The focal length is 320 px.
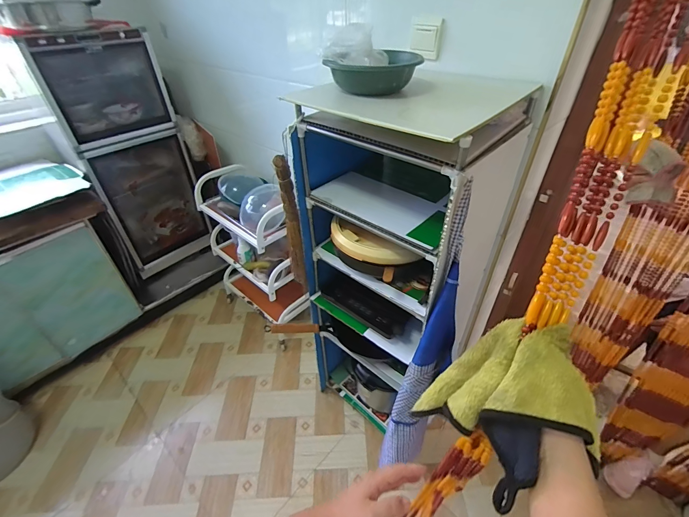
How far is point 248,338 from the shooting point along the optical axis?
6.265ft

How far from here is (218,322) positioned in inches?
82.66

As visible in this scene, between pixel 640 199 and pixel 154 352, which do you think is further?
pixel 154 352

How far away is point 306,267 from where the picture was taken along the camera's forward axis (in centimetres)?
106.2

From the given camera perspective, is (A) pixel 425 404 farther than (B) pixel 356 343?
No

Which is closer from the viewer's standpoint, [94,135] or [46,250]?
[46,250]

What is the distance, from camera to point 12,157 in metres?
1.802

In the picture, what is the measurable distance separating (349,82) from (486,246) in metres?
0.604

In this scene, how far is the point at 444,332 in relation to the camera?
2.423 feet

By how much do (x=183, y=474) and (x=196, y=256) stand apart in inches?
52.33

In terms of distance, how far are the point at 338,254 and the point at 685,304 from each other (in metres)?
0.937

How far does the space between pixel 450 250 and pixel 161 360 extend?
1.843 m

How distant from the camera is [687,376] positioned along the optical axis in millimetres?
960

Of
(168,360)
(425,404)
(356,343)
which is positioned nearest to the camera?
(425,404)

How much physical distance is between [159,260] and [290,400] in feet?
4.386

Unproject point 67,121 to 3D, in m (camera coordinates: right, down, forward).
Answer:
(-1.292, -0.639, 1.516)

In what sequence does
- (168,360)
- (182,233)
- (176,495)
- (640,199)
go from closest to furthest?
(640,199) → (176,495) → (168,360) → (182,233)

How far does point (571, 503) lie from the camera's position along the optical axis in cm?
28.6

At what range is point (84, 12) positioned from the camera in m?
1.411

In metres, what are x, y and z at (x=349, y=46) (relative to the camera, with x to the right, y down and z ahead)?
(0.012, -0.446, 0.682)

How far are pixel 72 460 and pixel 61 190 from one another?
4.010 ft

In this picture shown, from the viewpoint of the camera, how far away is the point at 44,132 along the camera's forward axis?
1813mm

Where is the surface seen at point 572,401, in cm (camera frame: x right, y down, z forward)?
(21.1, 13.2, 30.1)
